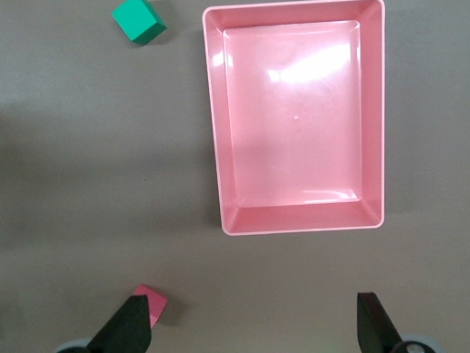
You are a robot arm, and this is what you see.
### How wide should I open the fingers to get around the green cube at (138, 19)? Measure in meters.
0.055 m

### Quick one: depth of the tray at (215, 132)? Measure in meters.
0.508 m

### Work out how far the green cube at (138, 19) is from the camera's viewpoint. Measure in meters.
0.514 m

